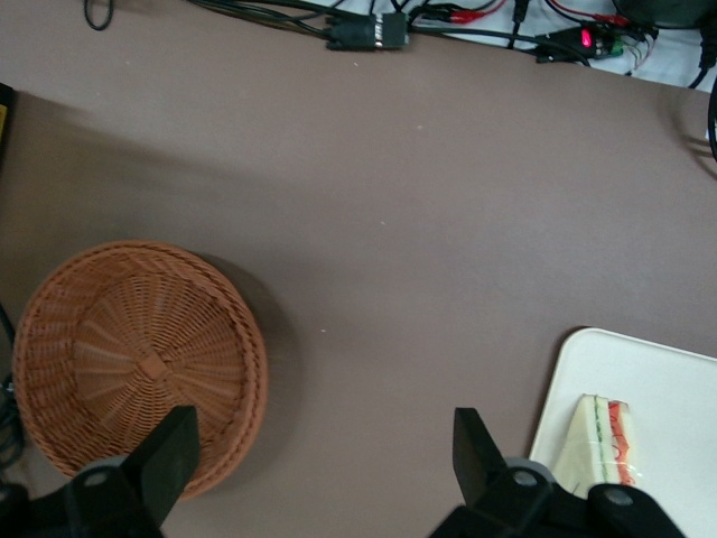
How far from the camera would you say point (272, 495) is? Write numbers in words. five hundred nineteen millimetres
How much distance separates the camera from point (328, 371)? Write numbers in words. five hundred six millimetres
From the camera, how far is point (497, 297)? Write numbers in words. four hundred eighty-seven millimetres
